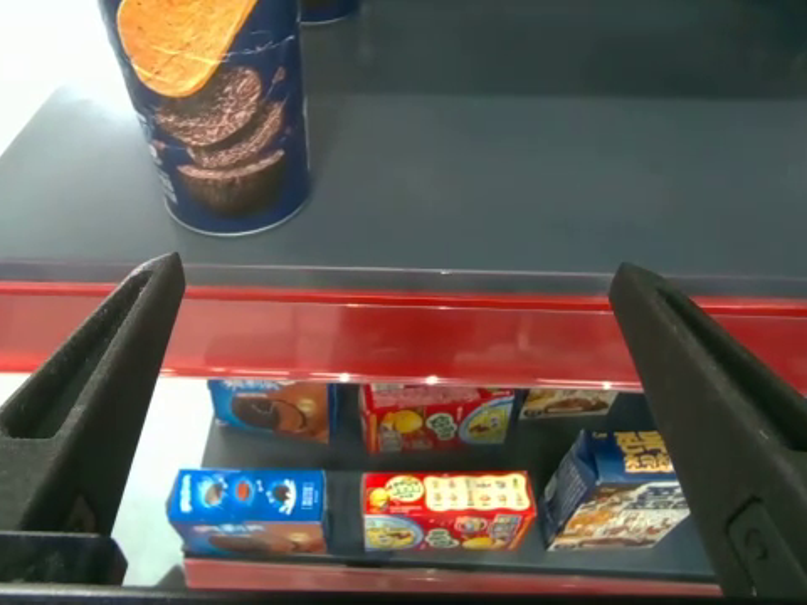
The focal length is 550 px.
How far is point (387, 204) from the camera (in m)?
0.241
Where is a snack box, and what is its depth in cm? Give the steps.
Pixel: (441, 511)
Edges: (363, 511), (535, 511)
Size in pixels = 535 - 363 = 172 px
Physical size ~ 14.6 cm
Distance = focal length * physical size / size in pixels = 550 * 14.6 / 172 = 46.7 cm
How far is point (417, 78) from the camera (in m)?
0.315
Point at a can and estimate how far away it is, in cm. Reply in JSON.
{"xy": [209, 52], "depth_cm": 17.7}
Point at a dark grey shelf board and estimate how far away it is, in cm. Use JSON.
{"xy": [560, 136], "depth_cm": 27.3}
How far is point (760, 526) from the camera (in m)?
0.079
